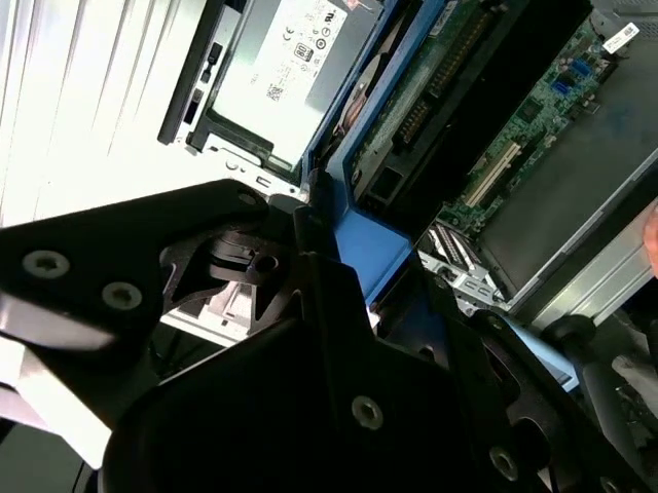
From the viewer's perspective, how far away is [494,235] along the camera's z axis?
1.550ft

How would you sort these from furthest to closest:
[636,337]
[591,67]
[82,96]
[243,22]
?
[636,337] > [82,96] > [591,67] > [243,22]

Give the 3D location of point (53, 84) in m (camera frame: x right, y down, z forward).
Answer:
(-0.300, -0.175, 0.441)

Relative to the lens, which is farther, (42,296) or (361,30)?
(361,30)

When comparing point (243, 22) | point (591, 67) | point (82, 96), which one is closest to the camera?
point (243, 22)

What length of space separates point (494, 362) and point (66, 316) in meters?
0.104

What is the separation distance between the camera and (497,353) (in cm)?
11.4

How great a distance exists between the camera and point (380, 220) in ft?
0.425

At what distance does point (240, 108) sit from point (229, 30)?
0.172 feet

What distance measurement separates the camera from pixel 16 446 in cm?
107.9

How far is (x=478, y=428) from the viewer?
0.247ft

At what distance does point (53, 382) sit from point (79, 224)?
29 mm

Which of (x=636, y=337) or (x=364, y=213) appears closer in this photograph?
(x=364, y=213)

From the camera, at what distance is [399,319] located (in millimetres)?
127

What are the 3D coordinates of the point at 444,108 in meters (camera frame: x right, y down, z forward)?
(0.034, -0.040, 0.119)

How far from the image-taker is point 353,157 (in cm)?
15.7

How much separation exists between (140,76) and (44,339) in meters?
0.450

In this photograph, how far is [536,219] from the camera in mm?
409

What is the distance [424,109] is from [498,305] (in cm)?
30.1

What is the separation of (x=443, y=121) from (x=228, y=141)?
0.213 metres

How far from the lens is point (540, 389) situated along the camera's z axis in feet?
0.336

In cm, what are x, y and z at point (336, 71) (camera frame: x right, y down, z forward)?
(0.6, -12.3, 28.7)

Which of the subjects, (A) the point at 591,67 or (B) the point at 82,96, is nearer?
(A) the point at 591,67
